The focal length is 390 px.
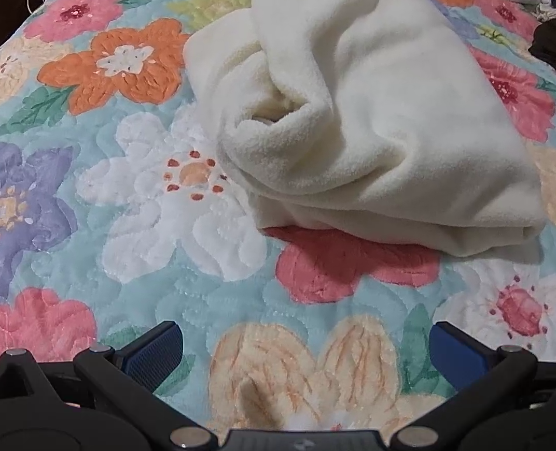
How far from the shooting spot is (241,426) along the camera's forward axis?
0.607 feet

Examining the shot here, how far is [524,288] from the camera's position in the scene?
0.802 ft

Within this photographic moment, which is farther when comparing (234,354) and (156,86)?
(156,86)

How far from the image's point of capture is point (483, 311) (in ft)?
0.759

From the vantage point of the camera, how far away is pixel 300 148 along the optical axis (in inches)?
7.08

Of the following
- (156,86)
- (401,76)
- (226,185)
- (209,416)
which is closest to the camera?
(209,416)

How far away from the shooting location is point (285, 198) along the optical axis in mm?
204

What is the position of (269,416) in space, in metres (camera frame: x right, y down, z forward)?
(-0.006, 0.102, 0.189)

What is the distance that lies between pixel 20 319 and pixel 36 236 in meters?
0.064

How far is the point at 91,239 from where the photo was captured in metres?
0.247

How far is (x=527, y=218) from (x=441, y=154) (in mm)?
88

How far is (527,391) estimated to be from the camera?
0.250ft

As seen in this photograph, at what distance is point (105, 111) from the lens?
318mm

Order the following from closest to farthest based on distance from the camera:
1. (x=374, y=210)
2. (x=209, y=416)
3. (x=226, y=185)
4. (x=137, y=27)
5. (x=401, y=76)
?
(x=209, y=416)
(x=374, y=210)
(x=401, y=76)
(x=226, y=185)
(x=137, y=27)

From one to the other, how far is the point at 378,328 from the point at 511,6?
2.451 feet

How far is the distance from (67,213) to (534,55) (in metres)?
0.684

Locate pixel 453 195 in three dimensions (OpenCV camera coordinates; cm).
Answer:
(10.2, -1.8, 21.0)

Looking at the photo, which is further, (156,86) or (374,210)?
(156,86)

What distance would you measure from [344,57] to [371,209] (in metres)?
0.117

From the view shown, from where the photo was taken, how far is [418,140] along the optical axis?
0.198m

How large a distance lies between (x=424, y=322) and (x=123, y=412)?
199 millimetres

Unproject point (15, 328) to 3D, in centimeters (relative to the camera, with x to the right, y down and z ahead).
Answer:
(-16.9, 6.4, 20.0)

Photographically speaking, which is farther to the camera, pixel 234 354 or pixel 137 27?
pixel 137 27
